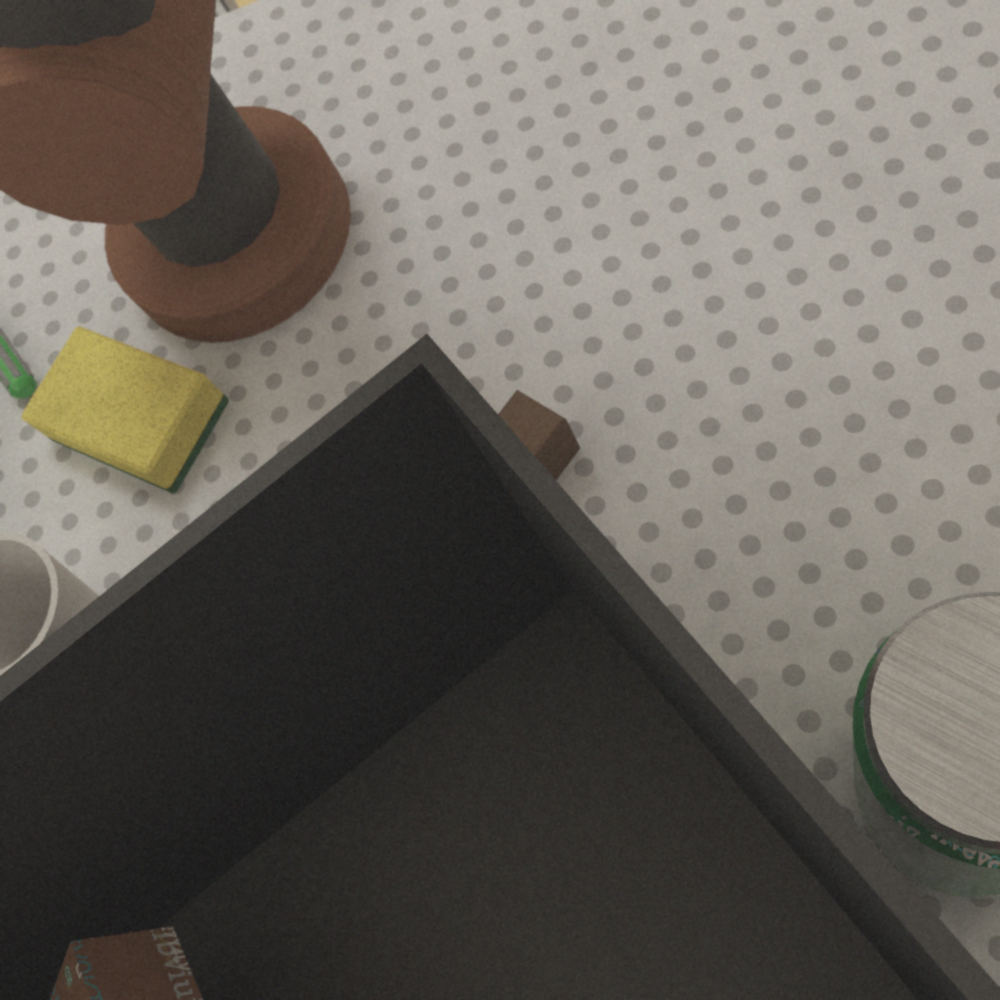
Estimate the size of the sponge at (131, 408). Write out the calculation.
Actual size ~ 9.1 cm
Opposite edges: (47, 372), (205, 441)
Size in the image = sqrt((205 - 47)**2 + (441 - 372)**2) = 172 px
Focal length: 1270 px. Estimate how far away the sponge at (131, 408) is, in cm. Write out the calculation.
Depth = focal length * actual size / size in the image = 1270 * 9.1 / 172 = 67.2 cm
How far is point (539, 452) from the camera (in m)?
0.557
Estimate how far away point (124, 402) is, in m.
0.631
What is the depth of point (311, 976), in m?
0.530
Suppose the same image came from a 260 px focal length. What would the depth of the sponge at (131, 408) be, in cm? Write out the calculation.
Depth = focal length * actual size / size in the image = 260 * 9.1 / 172 = 13.8 cm
